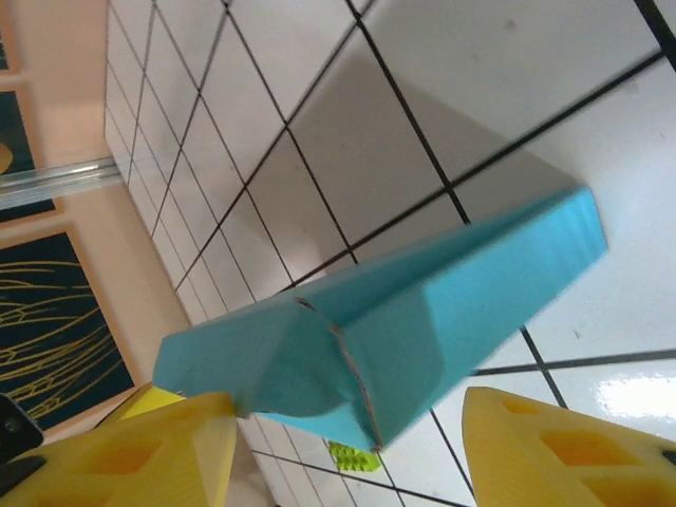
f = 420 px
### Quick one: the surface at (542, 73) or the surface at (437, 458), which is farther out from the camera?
The surface at (437, 458).

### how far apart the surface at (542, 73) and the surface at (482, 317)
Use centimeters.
10.4 cm.

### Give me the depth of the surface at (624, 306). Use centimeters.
16.5 cm.

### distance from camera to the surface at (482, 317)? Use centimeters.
11.7 cm.

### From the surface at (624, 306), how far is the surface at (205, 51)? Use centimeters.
35.3 cm.

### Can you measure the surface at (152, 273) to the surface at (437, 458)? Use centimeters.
66.5 cm.

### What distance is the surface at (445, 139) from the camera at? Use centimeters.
20.3 cm.

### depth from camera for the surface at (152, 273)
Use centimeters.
79.5 cm.

